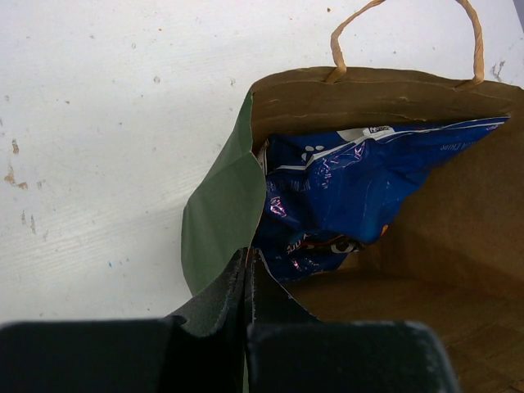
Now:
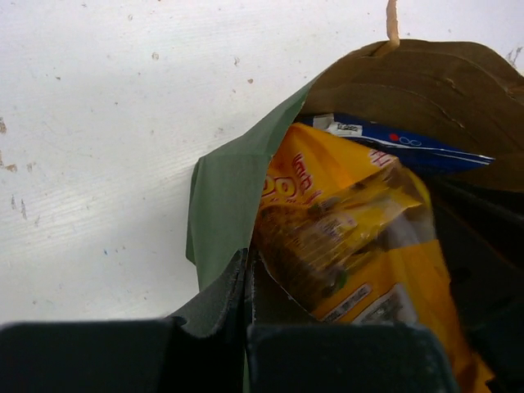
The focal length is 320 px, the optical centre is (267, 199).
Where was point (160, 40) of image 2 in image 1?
[161, 65]
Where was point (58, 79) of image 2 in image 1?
[67, 102]
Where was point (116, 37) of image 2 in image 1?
[121, 63]
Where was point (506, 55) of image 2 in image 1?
[489, 69]
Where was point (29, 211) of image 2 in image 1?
[38, 226]
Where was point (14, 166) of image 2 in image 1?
[25, 184]
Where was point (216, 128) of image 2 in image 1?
[215, 145]
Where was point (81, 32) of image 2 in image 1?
[89, 60]
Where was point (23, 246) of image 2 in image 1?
[32, 260]
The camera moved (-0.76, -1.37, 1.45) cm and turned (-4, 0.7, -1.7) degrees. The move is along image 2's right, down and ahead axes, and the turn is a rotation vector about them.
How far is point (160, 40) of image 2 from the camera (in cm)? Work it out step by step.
Match in image 1: (161, 65)
Lens distortion: small
With the camera's turn undone = (161, 65) rotated by (4, -0.7, 1.7) degrees = (158, 34)
Shift in y = 34 - 40 = -6 px, too small to triangulate
Depth: about 34.6 cm
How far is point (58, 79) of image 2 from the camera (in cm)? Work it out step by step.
Match in image 1: (67, 102)
Lens distortion: small
With the camera's turn undone = (67, 102) rotated by (4, -0.7, 1.7) degrees = (60, 70)
Shift in y = 70 - 79 = -9 px, too small to triangulate
Depth: about 31.6 cm
